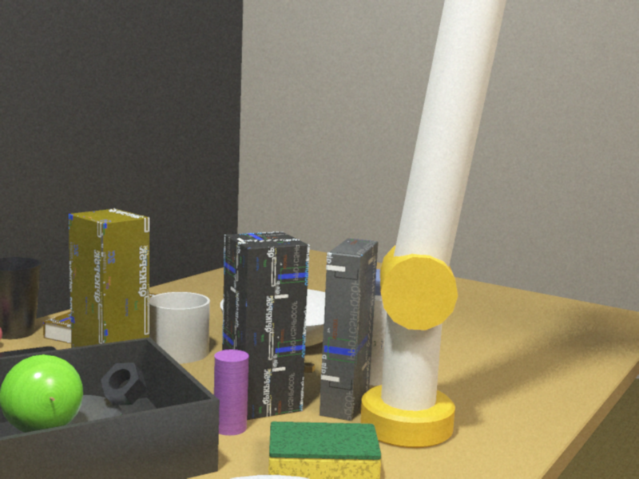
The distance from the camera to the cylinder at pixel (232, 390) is 0.86 metres.
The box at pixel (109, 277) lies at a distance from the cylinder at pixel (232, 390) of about 0.23 metres.
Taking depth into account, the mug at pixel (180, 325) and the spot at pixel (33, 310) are 0.24 metres apart.
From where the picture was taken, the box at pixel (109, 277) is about 0.97 metres away.
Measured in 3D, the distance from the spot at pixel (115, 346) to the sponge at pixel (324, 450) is 0.29 metres.
